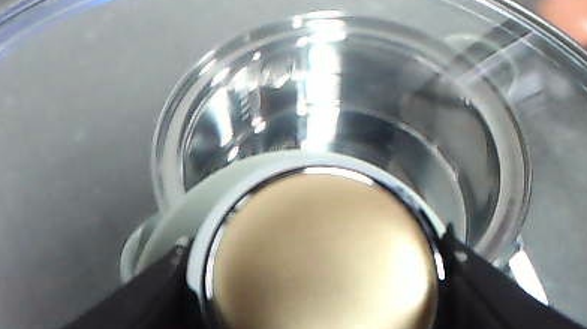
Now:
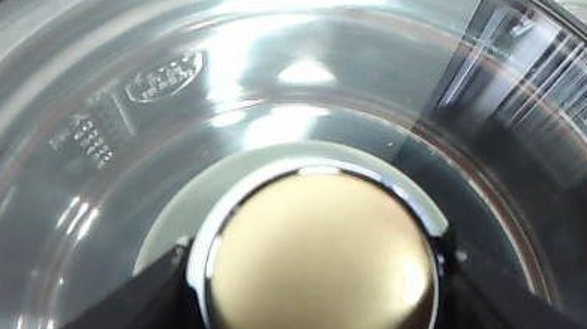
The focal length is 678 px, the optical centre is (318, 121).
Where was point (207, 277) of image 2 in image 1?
moved
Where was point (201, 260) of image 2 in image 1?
moved
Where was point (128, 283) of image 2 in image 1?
on the gripper
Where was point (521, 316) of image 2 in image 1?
on the gripper
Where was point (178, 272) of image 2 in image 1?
on the gripper
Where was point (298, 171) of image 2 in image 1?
moved
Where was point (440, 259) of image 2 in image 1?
on the gripper
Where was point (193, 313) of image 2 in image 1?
on the gripper
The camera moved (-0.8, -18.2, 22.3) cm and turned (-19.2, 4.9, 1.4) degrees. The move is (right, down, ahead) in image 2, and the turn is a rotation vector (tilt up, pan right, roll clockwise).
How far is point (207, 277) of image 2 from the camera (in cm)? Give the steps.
Same point in image 1: it moved, so can't triangulate
Estimated depth: about 11.0 cm
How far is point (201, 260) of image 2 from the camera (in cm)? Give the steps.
Same point in image 1: it moved, so can't triangulate
Estimated depth: about 11.0 cm
